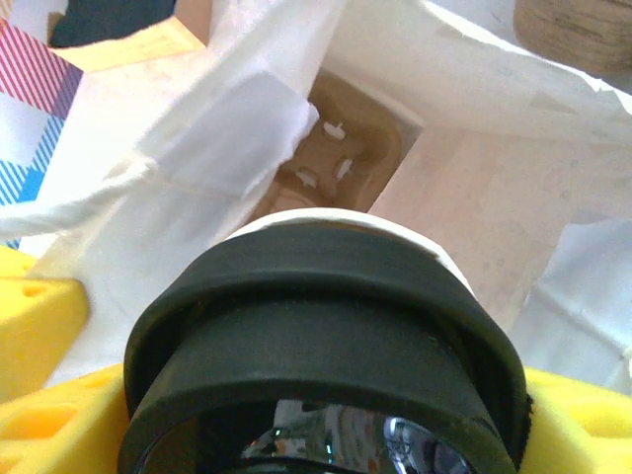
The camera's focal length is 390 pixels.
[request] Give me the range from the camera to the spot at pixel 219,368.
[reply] approx. 5.6 cm
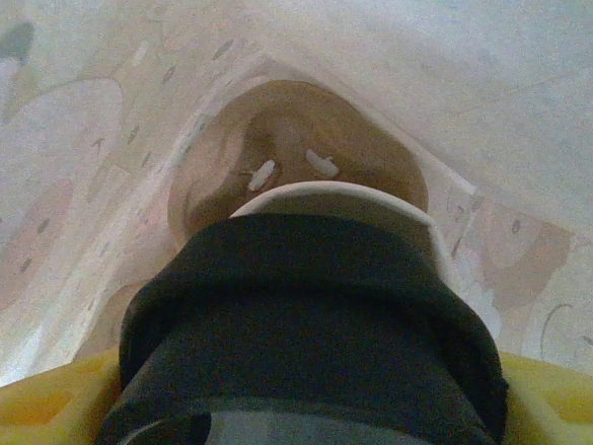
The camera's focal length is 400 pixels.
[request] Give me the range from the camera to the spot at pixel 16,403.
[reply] approx. 6.9 cm
